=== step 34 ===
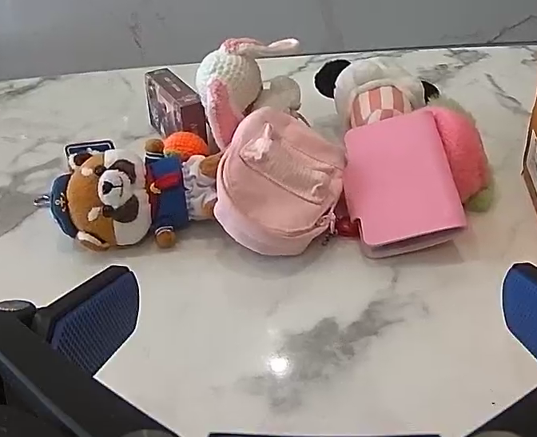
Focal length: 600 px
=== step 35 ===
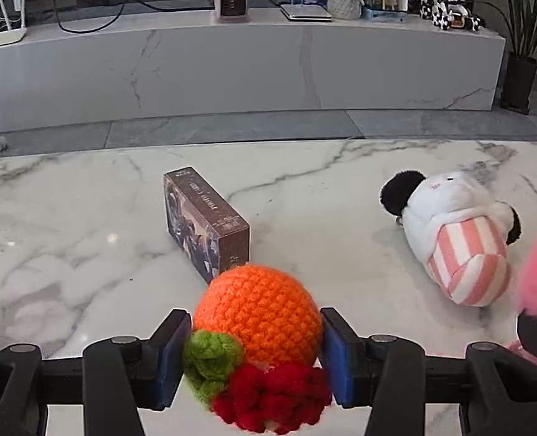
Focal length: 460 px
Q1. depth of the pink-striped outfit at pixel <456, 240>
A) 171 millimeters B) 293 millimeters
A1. B

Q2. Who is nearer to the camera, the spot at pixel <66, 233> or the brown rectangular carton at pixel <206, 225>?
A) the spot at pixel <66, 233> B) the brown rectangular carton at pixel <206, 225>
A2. B

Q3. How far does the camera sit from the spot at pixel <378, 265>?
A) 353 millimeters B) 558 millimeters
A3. A

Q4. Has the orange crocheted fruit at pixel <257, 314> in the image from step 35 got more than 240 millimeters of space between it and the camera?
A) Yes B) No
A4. B

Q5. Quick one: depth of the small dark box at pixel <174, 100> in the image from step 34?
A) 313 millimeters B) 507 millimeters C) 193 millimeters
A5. B

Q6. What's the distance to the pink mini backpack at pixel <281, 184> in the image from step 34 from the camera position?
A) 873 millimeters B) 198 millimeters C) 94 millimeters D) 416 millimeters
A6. D

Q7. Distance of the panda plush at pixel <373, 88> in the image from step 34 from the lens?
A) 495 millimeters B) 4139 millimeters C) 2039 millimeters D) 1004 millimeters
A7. A

